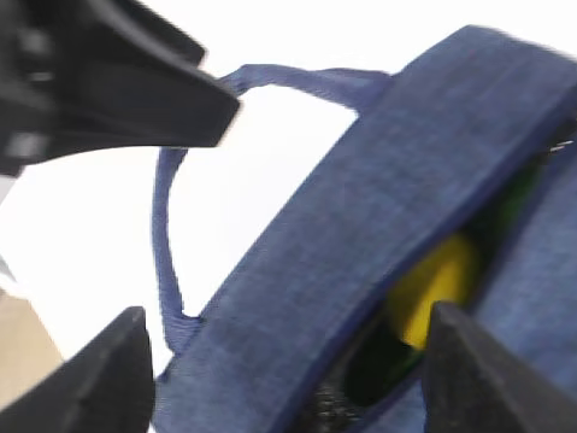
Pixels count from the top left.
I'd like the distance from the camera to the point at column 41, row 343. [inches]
~52.4 inches
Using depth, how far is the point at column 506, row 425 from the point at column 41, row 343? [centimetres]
~140.5 centimetres
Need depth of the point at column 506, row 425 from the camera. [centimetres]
~7.9 centimetres
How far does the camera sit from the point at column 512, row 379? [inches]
~3.5 inches
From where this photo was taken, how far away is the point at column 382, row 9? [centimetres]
~40.6 centimetres
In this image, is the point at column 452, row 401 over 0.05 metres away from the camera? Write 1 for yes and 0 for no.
1
